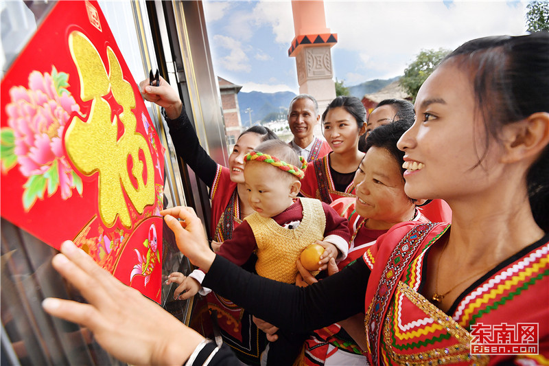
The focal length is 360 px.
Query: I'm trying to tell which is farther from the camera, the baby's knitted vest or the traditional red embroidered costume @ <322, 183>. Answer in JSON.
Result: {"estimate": "traditional red embroidered costume"}
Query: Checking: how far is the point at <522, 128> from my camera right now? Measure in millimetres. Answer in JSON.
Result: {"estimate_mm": 577}
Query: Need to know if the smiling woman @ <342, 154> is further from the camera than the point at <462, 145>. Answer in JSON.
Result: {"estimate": true}
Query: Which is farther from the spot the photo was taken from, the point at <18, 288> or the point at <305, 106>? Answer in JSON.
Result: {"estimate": "point at <305, 106>"}
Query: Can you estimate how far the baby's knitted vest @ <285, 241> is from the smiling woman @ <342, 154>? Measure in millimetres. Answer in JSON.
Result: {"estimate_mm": 589}
